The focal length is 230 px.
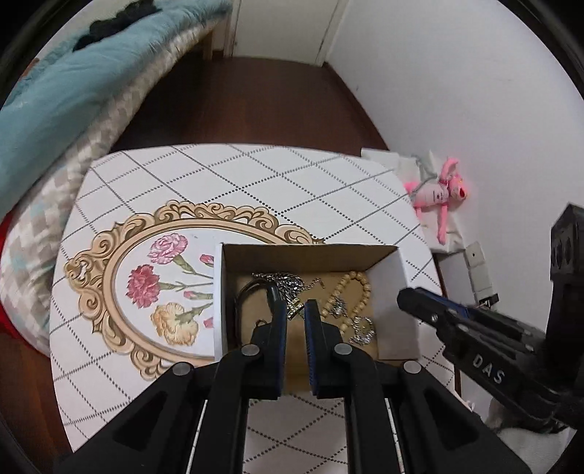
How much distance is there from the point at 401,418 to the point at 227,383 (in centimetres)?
5.5

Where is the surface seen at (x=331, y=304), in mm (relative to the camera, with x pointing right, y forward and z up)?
(42, 239, -63)

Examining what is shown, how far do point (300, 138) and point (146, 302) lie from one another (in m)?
1.060

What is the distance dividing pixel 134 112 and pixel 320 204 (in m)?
0.529

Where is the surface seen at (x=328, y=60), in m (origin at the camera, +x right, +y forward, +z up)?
(0.333, 1.564, 1.784)

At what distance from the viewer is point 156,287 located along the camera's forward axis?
0.207 metres

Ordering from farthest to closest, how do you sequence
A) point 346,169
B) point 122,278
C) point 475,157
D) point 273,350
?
point 475,157 → point 346,169 → point 122,278 → point 273,350

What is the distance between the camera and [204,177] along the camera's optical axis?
278 millimetres

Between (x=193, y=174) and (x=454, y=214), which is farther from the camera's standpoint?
(x=454, y=214)

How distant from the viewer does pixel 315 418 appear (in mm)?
188

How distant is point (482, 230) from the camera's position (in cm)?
57.8

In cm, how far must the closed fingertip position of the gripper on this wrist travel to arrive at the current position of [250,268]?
10.3

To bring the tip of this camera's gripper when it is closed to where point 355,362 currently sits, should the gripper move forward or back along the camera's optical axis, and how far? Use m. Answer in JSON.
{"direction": "back", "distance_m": 0.063}

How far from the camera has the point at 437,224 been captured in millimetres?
716

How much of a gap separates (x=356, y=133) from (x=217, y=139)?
2.659ft

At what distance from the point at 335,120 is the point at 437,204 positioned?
85.6 cm

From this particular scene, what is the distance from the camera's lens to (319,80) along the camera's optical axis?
1472 mm

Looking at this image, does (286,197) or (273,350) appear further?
(286,197)

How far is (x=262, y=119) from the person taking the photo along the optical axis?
104.3 centimetres

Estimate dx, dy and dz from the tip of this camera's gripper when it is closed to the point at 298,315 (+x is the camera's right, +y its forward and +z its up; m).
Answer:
(0.005, 0.100, -0.038)

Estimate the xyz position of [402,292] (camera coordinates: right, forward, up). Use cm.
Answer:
(8.5, 15.8, -3.5)

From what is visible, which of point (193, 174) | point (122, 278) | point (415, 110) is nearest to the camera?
point (122, 278)

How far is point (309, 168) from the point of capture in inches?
12.96

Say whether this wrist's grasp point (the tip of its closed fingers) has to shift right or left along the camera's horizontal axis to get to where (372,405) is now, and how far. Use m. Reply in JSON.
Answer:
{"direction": "right", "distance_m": 0.022}

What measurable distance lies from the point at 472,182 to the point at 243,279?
2.749ft

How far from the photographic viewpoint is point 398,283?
214 millimetres

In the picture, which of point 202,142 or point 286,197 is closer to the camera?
point 286,197
